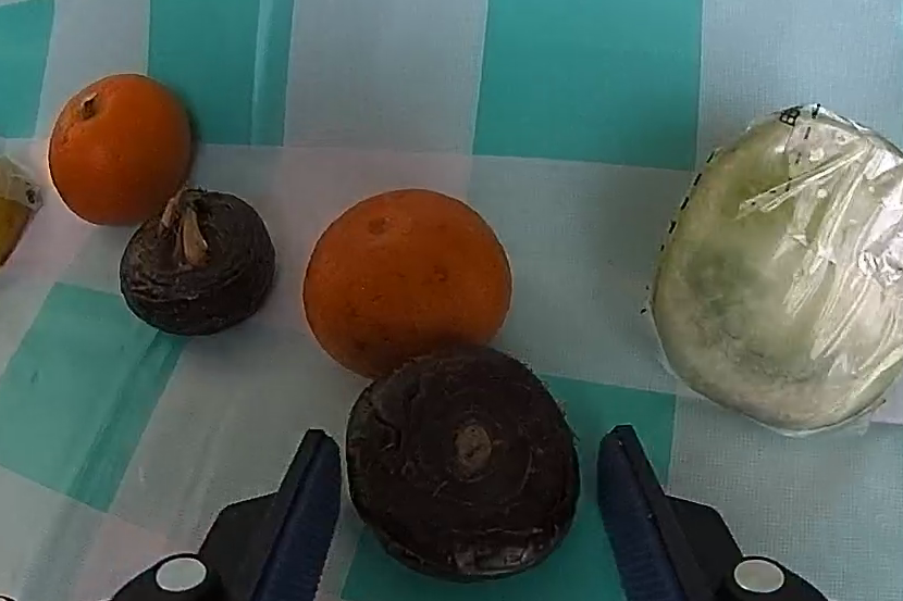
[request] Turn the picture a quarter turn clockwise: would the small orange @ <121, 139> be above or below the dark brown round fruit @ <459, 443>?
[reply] Above
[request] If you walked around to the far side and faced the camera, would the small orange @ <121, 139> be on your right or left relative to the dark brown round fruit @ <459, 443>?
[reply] Right
